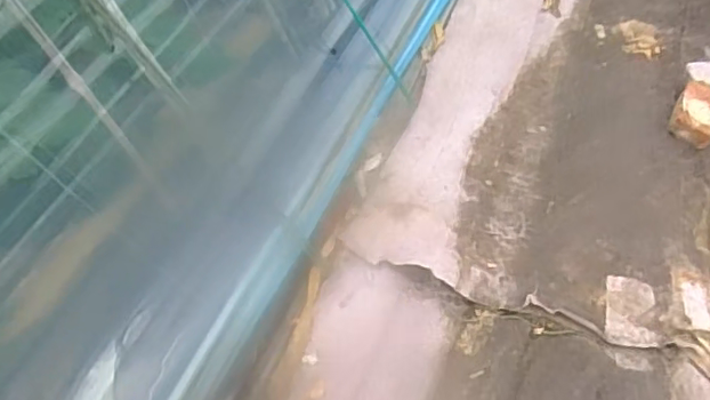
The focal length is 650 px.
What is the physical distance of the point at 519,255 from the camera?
155.8cm

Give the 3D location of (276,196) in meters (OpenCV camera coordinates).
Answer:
(-0.175, -0.009, 1.462)

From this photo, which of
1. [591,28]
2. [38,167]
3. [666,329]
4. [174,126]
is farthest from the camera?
[591,28]

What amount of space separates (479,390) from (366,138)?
2.116 ft

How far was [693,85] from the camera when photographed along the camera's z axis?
185.9 cm

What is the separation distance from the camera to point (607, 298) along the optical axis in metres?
1.493

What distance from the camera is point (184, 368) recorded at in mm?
1220

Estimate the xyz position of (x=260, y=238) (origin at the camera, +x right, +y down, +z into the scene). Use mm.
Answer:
(-204, 83, 1416)

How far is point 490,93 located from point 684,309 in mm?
734

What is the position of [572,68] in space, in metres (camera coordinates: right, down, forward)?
(0.639, -0.387, 1.917)

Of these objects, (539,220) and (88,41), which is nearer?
(88,41)

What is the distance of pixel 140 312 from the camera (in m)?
1.224

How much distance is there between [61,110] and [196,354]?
50.7 cm

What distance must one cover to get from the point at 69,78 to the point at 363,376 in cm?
80.1

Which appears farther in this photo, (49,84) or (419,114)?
(419,114)

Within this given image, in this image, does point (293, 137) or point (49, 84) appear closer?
point (49, 84)

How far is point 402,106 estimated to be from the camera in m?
1.687

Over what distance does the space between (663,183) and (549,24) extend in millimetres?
624

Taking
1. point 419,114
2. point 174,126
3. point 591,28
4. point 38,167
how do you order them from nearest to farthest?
point 38,167, point 174,126, point 419,114, point 591,28

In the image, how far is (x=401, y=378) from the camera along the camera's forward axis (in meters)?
1.364

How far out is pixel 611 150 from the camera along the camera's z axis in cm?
175.9

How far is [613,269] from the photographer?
154.0 cm

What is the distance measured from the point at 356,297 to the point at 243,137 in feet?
1.413
